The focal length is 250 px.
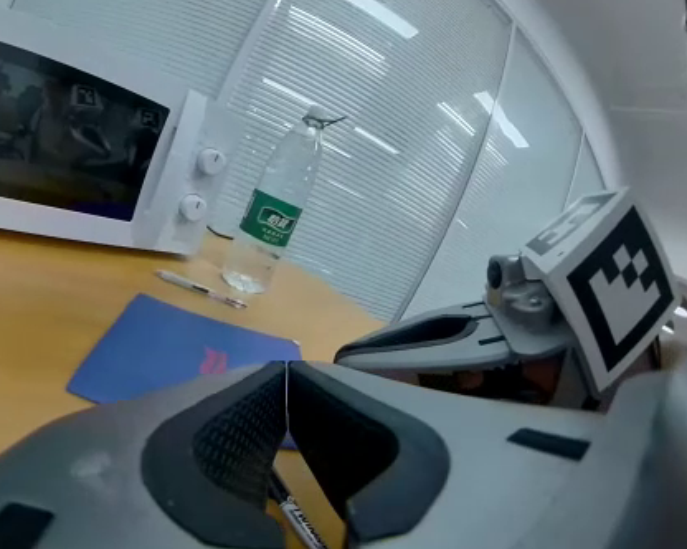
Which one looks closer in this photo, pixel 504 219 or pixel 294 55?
pixel 294 55

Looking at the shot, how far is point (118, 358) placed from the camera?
14.6 cm

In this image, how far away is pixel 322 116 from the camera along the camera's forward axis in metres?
0.344

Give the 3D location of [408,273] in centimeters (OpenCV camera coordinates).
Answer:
(30.2, -0.1, 118.5)

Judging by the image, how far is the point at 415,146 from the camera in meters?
0.965

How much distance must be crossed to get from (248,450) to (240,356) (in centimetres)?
18.2

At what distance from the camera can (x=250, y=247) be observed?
363 millimetres

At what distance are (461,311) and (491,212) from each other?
1331 millimetres

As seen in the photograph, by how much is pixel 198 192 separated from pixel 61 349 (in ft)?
0.904

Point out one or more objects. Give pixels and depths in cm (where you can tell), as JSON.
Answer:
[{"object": "white microwave", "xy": [55, 139], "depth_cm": 12.8}, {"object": "water bottle", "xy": [273, 215]}]

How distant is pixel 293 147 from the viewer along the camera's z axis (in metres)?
0.342

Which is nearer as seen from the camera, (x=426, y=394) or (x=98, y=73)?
(x=426, y=394)

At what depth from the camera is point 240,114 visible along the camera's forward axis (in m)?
0.662

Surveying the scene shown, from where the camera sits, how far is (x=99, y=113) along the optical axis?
0.155 m

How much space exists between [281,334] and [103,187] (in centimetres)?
30.5

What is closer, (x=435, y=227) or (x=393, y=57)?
(x=393, y=57)

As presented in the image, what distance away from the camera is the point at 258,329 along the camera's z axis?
0.309 m

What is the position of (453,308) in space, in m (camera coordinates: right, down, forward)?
(0.081, 0.025, 0.186)
